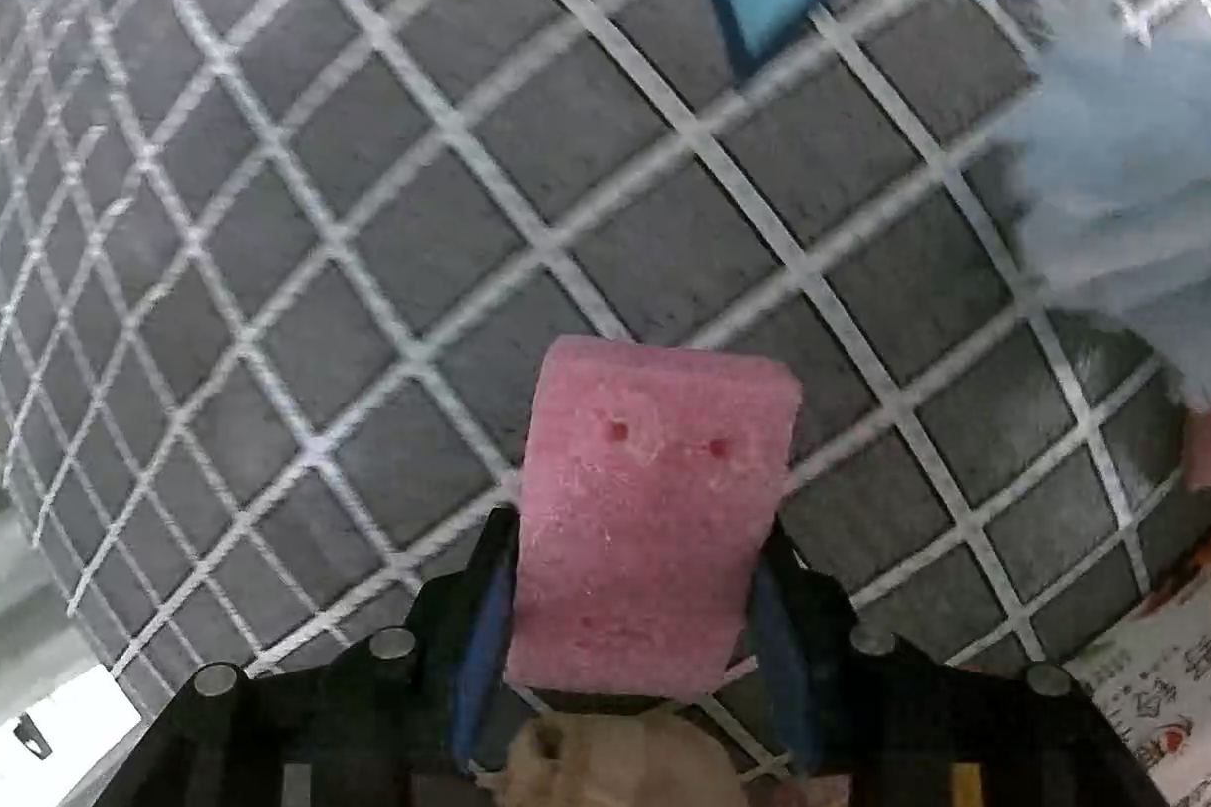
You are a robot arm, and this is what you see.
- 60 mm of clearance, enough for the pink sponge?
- yes
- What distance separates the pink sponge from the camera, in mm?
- 93 mm
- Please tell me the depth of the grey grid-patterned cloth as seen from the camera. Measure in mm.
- 136 mm
